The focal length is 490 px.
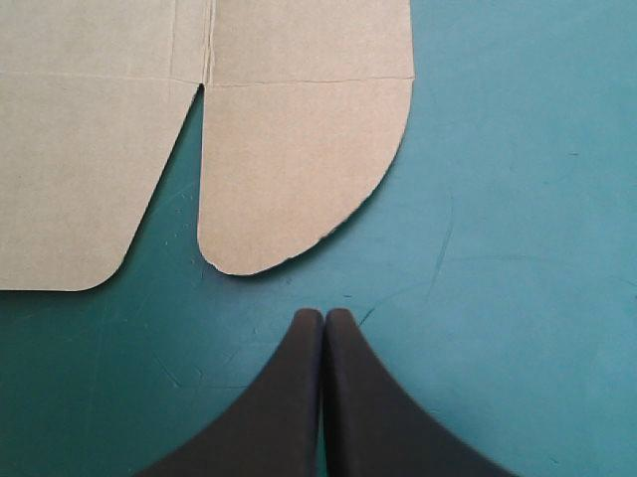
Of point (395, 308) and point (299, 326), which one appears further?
point (395, 308)

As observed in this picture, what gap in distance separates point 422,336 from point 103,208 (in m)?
0.14

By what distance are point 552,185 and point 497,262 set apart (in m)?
0.04

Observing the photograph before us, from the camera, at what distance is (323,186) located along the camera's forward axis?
0.698 feet

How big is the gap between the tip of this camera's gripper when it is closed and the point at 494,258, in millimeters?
104

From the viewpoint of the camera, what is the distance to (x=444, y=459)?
0.06 metres

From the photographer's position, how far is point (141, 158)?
0.722ft

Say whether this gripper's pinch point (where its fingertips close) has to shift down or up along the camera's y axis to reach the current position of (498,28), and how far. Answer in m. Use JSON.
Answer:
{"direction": "up", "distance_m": 0.120}

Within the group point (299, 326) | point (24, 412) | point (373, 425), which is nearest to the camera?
point (373, 425)

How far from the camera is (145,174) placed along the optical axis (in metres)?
0.22

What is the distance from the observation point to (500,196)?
0.20 metres

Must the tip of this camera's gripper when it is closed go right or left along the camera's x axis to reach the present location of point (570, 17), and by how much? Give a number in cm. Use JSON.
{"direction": "right", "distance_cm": 11.8}

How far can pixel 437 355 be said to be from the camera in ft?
0.64

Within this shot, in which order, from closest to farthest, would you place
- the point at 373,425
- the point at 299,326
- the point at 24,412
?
the point at 373,425 < the point at 299,326 < the point at 24,412

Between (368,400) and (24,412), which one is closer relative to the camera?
(368,400)

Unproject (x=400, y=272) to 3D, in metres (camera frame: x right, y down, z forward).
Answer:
(0.034, 0.024, 0.203)

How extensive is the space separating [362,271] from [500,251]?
56 mm

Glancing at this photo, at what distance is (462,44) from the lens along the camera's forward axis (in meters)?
0.23

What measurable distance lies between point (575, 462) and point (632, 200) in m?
0.11

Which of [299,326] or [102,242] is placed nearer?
[299,326]

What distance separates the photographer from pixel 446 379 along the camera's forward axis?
19.1 cm

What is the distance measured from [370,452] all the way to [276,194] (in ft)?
0.51

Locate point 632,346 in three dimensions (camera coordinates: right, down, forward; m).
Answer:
(0.121, 0.050, 0.191)

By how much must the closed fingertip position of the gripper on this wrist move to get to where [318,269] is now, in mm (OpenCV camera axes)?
(-1, -9, 82)

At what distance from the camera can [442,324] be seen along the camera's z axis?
0.644ft

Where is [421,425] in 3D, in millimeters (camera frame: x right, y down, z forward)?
(15, 31, 72)

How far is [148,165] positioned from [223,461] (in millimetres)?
178
